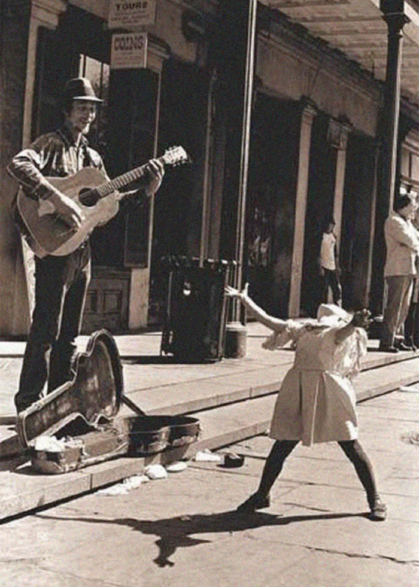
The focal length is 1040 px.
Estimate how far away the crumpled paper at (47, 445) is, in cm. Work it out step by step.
Opposite edges: (34, 441), (64, 445)
Actual size ≈ 16.3 cm
Size in the image = sqrt((64 - 34)^2 + (445 - 441)^2) = 30 px
Depth = focal length * actual size / size in the image = 1040 * 16.3 / 30 = 565.1 cm
